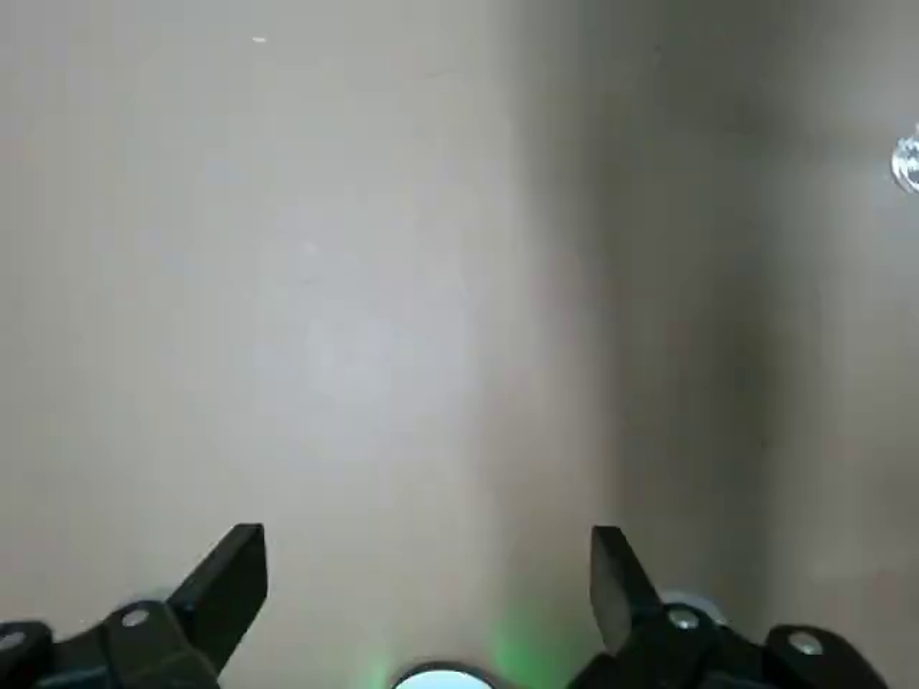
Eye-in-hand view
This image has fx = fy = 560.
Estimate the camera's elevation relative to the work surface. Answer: 516 millimeters
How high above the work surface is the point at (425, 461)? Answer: 0 millimeters
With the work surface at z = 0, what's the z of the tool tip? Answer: 384 millimeters
